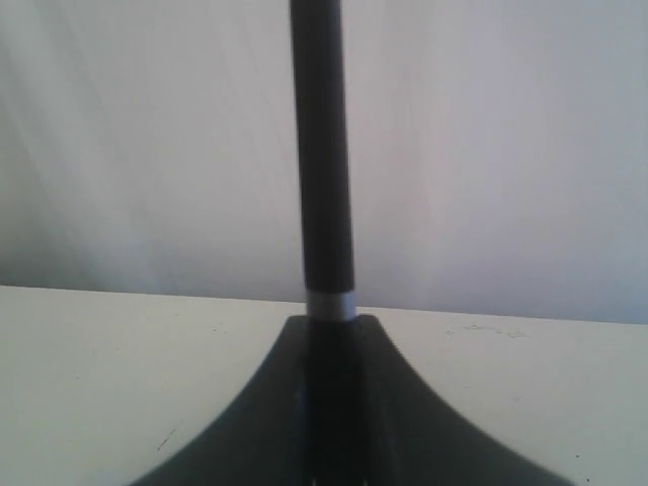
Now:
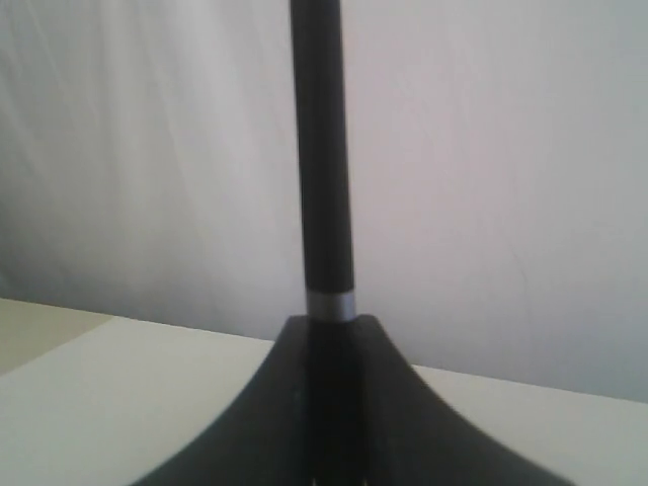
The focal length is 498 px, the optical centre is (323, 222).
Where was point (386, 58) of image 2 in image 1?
[172, 56]
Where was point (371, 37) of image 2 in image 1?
[158, 38]
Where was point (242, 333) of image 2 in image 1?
[103, 289]
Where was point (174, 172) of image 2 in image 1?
[16, 152]
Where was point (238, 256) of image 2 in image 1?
[87, 224]
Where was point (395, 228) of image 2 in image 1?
[206, 194]
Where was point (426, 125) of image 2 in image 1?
[212, 111]
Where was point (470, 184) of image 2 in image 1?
[251, 158]
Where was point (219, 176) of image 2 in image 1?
[57, 155]
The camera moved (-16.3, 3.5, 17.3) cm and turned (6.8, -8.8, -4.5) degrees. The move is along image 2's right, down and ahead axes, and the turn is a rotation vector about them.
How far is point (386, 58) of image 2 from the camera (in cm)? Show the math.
Same point in image 1: (172, 56)
Lens distortion: small
Corrected for the turn = (172, 56) rotated by (-6.8, 8.8, 4.5) degrees = (266, 116)
Shift in x = 266 - 386 = -120 px
Pixels from centre = 266 - 323 = -57 px
Depth = (focal length · move right - pixels from centre · move ahead) / shift = (498 · (-16.3) - (-57) · 17.3) / (-120) = (-8117.4 - (-986.1)) / (-120) = -7131.3 / (-120) = 59.4 cm
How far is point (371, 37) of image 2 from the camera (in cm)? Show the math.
Same point in image 1: (158, 38)
Lens distortion: small
Corrected for the turn = (158, 38) rotated by (-6.8, 8.8, 4.5) degrees = (255, 99)
Shift in x = 255 - 371 = -116 px
Pixels from centre = 255 - 323 = -68 px
Depth = (focal length · move right - pixels from centre · move ahead) / shift = (498 · (-16.3) - (-68) · 17.3) / (-116) = (-8117.4 - (-1176.4)) / (-116) = -6941 / (-116) = 59.8 cm
